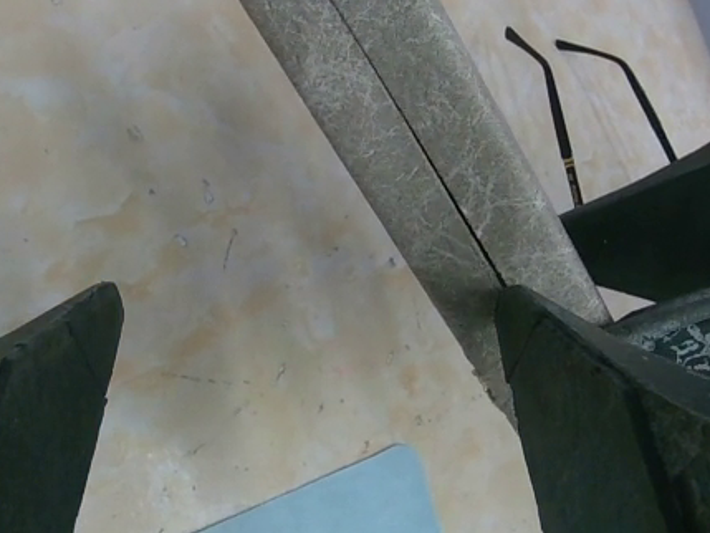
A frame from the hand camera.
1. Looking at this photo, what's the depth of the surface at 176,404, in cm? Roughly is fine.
24cm
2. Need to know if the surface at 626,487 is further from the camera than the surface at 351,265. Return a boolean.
false
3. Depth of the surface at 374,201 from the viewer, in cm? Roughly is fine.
14cm
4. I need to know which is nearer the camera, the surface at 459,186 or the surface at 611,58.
the surface at 459,186
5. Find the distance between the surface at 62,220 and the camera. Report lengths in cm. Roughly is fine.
23cm
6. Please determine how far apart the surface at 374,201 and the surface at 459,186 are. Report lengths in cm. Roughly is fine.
2cm
